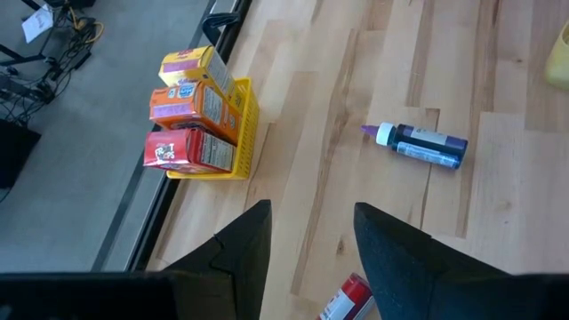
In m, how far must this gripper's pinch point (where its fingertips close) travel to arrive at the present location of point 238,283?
0.05

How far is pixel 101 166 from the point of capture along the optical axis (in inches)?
72.99

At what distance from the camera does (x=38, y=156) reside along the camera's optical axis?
83.58 inches

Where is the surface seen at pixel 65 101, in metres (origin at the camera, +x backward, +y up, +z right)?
(-2.255, 0.483, -1.756)

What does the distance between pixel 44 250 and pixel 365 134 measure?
2.17m

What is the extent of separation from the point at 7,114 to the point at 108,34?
100.3 cm

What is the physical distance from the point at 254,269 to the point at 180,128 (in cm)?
30.5

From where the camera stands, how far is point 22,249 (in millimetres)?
1808

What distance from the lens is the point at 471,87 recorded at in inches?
14.09

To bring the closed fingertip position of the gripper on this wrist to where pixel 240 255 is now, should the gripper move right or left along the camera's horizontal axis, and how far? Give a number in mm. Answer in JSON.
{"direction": "left", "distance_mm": 21}

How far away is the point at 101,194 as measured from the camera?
1.76 metres

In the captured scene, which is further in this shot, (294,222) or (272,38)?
(272,38)

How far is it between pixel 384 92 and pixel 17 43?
353.4 centimetres

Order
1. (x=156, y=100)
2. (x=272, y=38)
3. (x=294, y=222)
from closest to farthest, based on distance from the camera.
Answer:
(x=156, y=100) → (x=294, y=222) → (x=272, y=38)

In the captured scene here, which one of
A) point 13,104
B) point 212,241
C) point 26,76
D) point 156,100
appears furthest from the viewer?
point 26,76

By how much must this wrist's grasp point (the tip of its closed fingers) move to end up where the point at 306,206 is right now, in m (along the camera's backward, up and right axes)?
(-0.269, -0.039, 0.015)

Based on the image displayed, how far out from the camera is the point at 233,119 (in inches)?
15.17

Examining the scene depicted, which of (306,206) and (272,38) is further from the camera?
(272,38)

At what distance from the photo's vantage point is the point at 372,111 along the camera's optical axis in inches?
15.46

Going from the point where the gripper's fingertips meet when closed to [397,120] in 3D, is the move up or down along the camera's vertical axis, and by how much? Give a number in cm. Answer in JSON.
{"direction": "up", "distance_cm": 7.5}

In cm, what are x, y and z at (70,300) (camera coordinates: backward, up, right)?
(-3.6, -1.7, -2.7)

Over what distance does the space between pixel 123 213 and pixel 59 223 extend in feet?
1.69

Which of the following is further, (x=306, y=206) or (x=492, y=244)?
(x=306, y=206)

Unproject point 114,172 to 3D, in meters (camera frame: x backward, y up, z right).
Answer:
(-1.798, -0.058, -1.087)

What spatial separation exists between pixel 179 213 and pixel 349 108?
0.30 metres

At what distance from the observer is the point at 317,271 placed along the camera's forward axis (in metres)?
0.34

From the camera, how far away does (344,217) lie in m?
0.36
